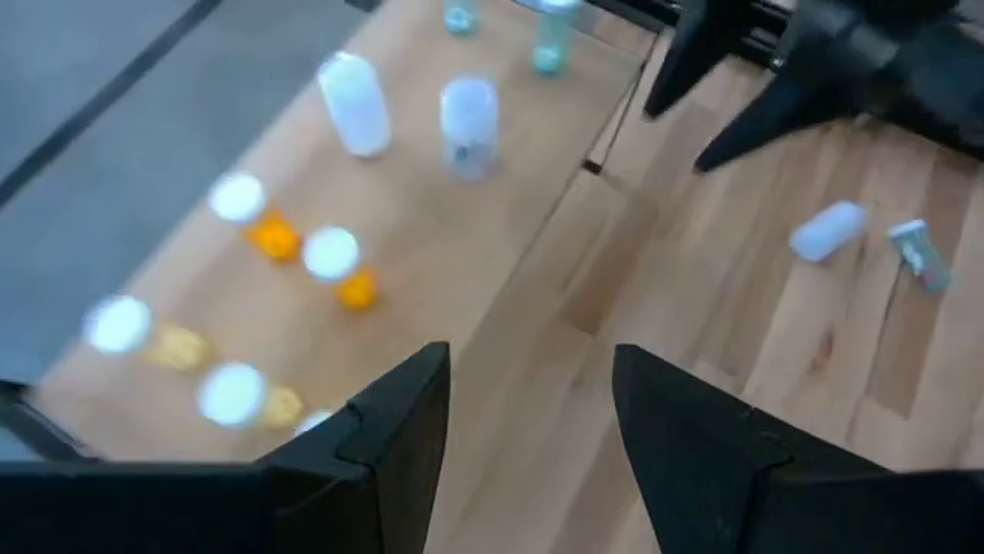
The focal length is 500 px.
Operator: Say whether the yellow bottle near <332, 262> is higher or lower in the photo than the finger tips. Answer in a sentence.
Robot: The yellow bottle near <332, 262> is higher in the photo.
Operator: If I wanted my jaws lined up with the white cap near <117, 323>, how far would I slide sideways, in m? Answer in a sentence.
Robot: In the left-right direction, the white cap near <117, 323> is displaced from the claw by 0.181 metres left.
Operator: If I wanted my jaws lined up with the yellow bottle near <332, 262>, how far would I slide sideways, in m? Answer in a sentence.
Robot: In the left-right direction, the yellow bottle near <332, 262> is displaced from the claw by 0.088 metres left.
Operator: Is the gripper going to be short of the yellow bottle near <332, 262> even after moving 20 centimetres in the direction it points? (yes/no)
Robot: No
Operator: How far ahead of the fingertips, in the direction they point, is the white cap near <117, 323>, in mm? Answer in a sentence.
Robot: The remaining forward travel before the fingers are even with the white cap near <117, 323> is 106 millimetres.
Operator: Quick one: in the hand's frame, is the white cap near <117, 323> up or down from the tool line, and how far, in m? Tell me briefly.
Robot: Go 0.039 metres down.
